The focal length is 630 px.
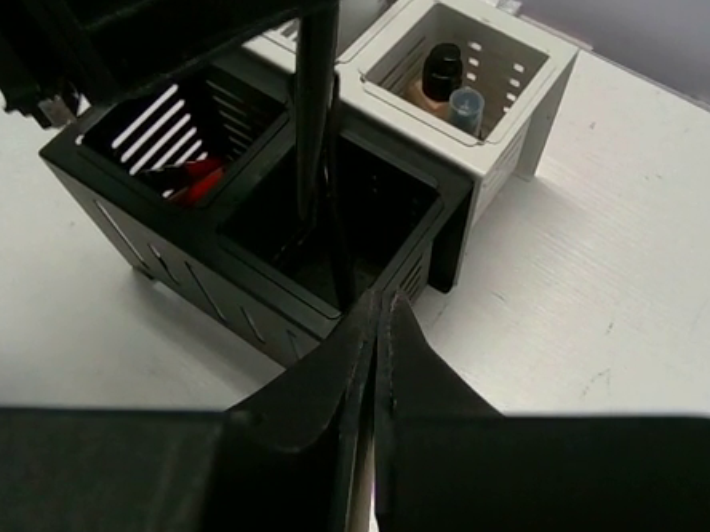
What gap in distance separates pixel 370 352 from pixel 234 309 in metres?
0.229

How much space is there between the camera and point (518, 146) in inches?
14.09

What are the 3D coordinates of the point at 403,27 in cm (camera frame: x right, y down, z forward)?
(2.7, -13.3, 34.2)

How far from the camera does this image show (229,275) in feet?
0.922

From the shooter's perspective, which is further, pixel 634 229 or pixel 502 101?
pixel 634 229

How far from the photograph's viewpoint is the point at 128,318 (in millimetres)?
416

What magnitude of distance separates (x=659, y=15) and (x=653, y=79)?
63mm

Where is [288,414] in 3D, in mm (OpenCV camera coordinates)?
(-8, 18, 80)

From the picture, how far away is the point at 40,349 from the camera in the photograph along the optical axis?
41.1 cm

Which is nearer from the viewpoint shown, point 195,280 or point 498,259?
point 195,280

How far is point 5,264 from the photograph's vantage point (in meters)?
0.438

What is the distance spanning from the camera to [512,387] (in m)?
0.382

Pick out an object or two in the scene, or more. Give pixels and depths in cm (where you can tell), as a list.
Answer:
- brush handle [320,51]
- black organizer [242,299]: 29.4 cm

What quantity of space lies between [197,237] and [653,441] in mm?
273

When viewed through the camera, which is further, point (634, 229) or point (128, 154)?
point (634, 229)

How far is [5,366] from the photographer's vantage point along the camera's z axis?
0.407 meters

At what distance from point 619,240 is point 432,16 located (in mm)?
200

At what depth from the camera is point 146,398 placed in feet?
1.279
